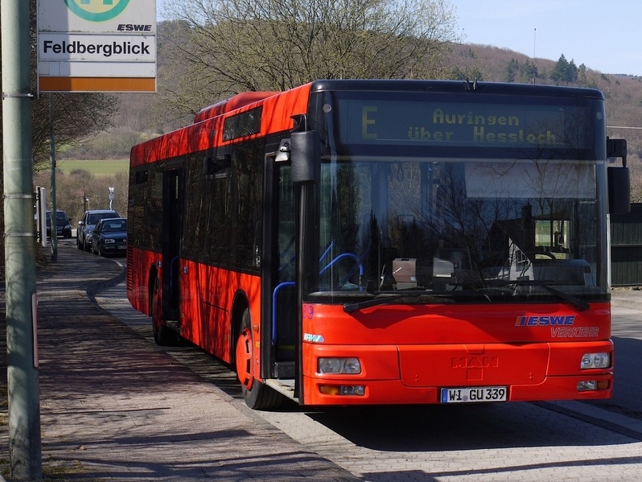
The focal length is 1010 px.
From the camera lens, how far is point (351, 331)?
7955 mm

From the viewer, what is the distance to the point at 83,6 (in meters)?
7.14

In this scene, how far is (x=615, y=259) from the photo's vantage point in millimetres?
25911

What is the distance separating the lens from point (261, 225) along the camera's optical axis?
942 centimetres

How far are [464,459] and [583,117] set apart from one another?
3010 mm

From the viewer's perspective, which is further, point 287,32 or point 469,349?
point 287,32

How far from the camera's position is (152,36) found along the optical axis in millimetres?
7307

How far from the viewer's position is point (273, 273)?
9090 millimetres

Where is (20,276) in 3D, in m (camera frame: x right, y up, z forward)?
(-2.06, -0.24, 6.88)

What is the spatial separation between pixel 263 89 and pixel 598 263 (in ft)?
116

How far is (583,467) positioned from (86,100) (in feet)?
92.9

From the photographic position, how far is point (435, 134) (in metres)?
8.20

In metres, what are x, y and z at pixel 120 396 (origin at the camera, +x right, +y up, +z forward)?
(-2.05, -1.59, 10.27)

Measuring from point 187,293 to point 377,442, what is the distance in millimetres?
5088

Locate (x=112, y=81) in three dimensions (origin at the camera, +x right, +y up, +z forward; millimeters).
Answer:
(-1512, 1154, 7258)

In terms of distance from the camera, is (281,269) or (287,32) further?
(287,32)

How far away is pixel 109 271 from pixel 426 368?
25.2 m

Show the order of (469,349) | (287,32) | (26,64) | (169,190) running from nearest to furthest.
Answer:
1. (26,64)
2. (469,349)
3. (169,190)
4. (287,32)

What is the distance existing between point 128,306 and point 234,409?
13.0m

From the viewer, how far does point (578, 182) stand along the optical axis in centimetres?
845

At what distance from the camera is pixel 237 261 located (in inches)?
407

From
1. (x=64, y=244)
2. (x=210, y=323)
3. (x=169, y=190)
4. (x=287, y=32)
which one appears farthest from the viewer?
(x=64, y=244)

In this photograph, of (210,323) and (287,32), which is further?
(287,32)
